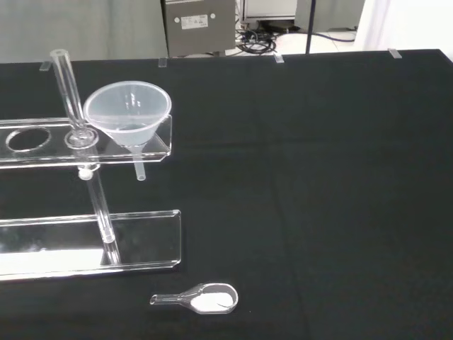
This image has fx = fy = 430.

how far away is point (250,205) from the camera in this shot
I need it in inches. ~26.3 inches.
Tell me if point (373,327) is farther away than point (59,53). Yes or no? Yes.
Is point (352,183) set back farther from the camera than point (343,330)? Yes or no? Yes.
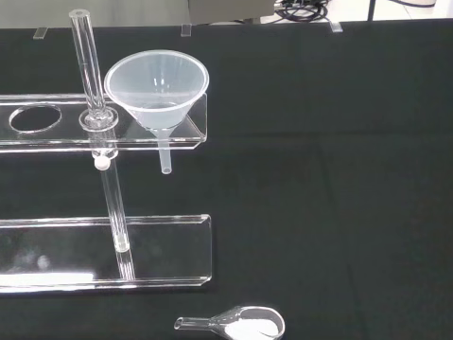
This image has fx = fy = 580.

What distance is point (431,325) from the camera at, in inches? ~22.9 inches.
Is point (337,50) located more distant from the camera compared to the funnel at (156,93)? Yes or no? Yes.
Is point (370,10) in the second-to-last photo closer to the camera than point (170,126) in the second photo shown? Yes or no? No.
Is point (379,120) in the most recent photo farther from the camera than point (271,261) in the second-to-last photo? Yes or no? Yes.
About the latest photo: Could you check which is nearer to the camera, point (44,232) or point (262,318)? Point (262,318).
